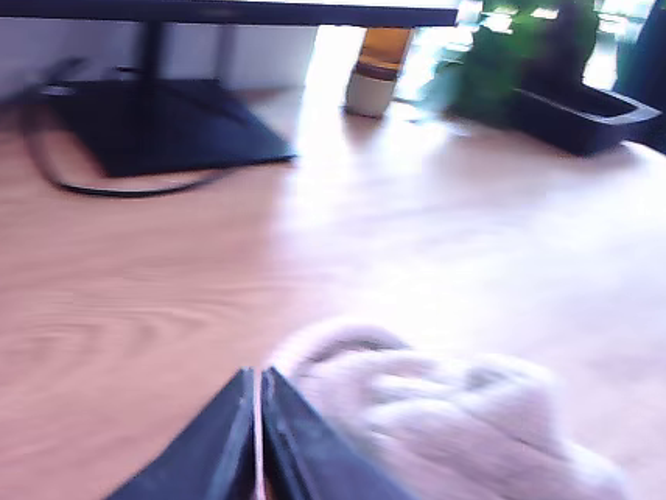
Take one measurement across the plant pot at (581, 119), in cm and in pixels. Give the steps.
Physical span ≈ 15.5 cm
Opposite edges: (510, 99), (639, 136)
Apparent span = √((639 - 510)² + (136 - 99)²) = 134 px
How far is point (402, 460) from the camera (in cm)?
27.3
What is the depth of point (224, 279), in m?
0.432
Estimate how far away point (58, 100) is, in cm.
61.2
